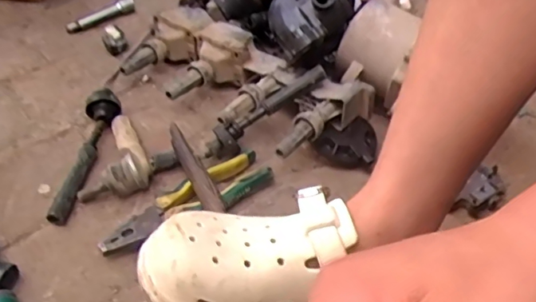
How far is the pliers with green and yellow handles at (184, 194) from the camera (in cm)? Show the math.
Endpoints: (99, 248), (269, 167)
True span ≈ 19.2 cm
Apparent span = √((269 − 99)² + (248 − 167)²) = 188 px
Focal length ≈ 530 px
Distance = focal length × true span / apparent span = 530 × 19.2 / 188 = 54.1 cm
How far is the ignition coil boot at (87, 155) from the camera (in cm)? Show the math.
Endpoints: (111, 90), (47, 219)
True span ≈ 15.3 cm
Apparent span = √((111 − 47)² + (219 − 90)²) = 144 px
Distance = focal length × true span / apparent span = 530 × 15.3 / 144 = 56.3 cm
